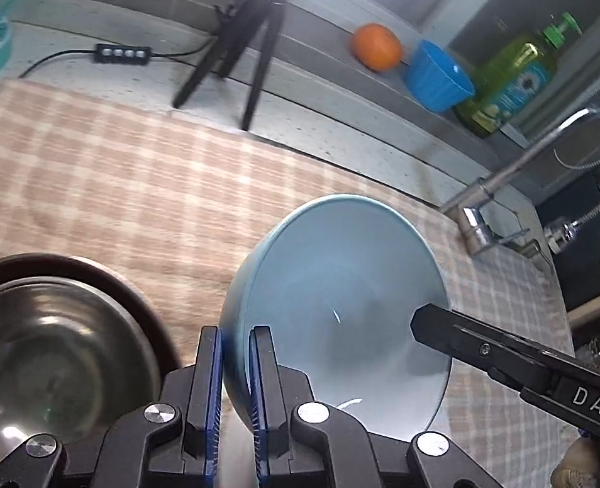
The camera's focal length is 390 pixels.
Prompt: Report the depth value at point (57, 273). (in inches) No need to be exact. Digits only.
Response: 7

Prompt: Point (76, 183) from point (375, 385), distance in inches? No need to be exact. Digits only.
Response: 10

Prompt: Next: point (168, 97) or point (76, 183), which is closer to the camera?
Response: point (76, 183)

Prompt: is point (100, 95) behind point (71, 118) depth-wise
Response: yes

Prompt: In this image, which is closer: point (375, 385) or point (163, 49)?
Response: point (375, 385)

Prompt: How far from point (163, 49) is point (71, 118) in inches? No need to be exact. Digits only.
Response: 7

